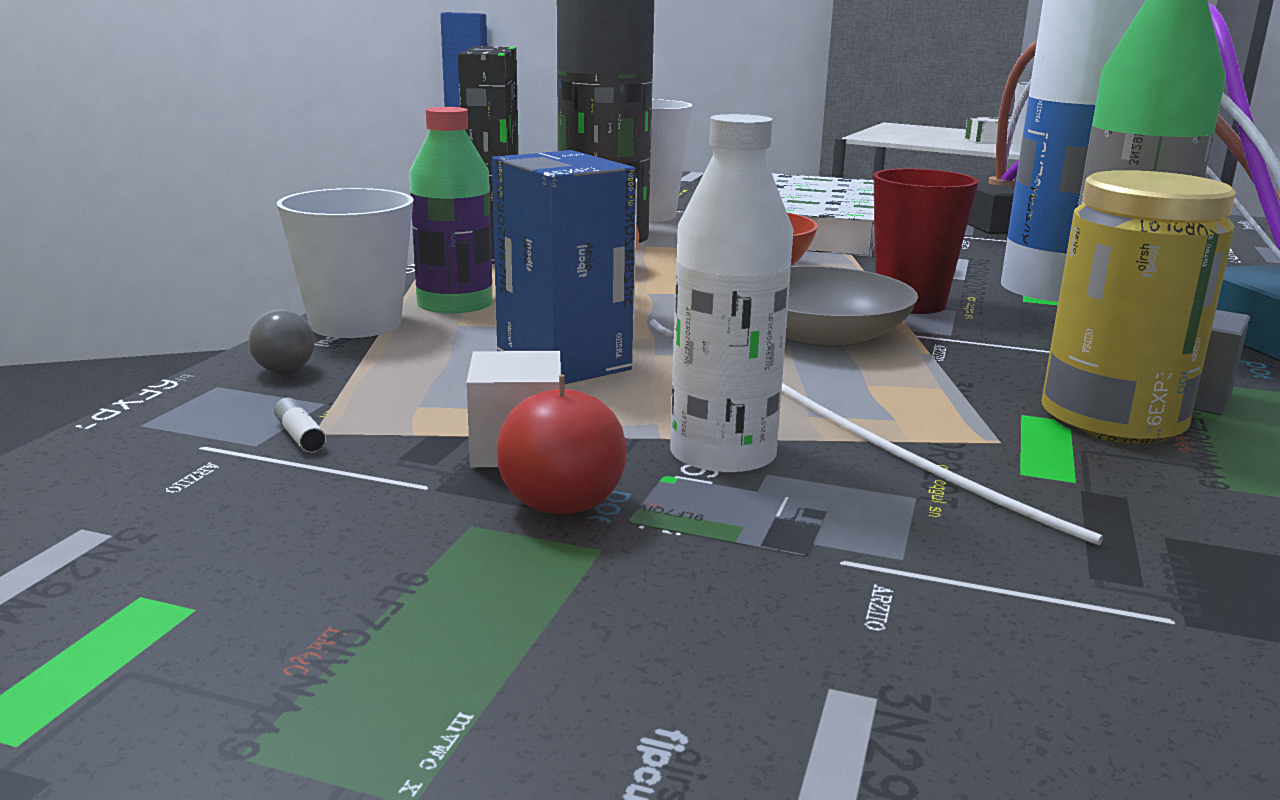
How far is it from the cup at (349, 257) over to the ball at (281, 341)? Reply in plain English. I get 87 mm.
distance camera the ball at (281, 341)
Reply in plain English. 666 mm, roughly.
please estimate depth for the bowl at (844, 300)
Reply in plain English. About 822 mm.
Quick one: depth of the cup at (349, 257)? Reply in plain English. 724 mm from the camera.
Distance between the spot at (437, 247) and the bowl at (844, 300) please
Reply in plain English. approx 307 mm
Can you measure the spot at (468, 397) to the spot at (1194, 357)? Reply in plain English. It comes to 394 mm.
